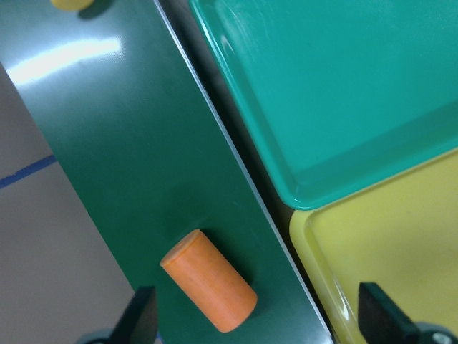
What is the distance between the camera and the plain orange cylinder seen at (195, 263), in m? 0.277m
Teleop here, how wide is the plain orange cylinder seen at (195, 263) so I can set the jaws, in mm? 43mm
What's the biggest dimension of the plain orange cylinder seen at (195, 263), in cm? 8.8cm
